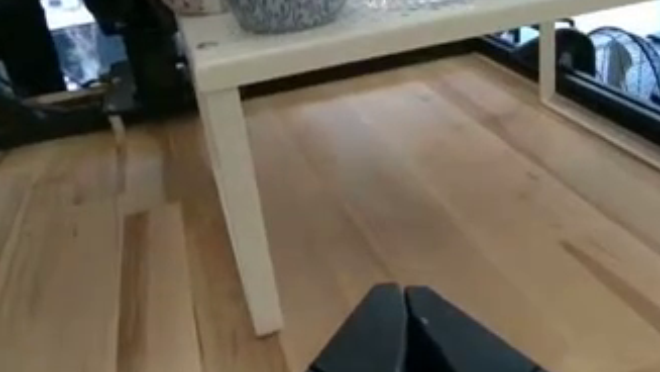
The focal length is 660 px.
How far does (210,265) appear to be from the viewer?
1.417 feet

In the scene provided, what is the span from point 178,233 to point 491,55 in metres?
0.440

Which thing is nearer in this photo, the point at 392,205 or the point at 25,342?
the point at 25,342

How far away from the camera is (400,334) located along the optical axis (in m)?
0.084

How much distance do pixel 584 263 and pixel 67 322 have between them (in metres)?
0.310

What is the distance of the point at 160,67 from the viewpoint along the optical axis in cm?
69.4

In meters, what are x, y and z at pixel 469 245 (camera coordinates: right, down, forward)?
(0.088, 0.038, 0.411)

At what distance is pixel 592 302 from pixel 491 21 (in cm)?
15.7

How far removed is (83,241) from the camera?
485 mm

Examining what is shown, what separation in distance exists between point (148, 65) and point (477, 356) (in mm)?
664

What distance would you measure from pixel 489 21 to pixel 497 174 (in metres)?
0.197

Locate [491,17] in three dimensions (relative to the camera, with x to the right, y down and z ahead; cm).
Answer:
(7.7, -8.0, 31.2)

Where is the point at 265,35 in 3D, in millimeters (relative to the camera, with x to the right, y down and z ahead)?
(-31, -72, 318)

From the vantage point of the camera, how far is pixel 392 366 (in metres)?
0.074

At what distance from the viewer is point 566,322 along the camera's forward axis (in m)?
0.334

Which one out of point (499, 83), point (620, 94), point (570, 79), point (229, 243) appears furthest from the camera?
point (499, 83)

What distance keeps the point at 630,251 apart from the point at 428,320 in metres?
0.335

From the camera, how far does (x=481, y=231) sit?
42.3cm

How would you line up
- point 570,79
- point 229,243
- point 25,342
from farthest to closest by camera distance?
1. point 570,79
2. point 229,243
3. point 25,342

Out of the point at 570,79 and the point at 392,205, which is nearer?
the point at 392,205

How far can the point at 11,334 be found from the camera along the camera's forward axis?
39.4cm

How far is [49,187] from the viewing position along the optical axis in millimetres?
586

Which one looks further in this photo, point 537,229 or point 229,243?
point 229,243
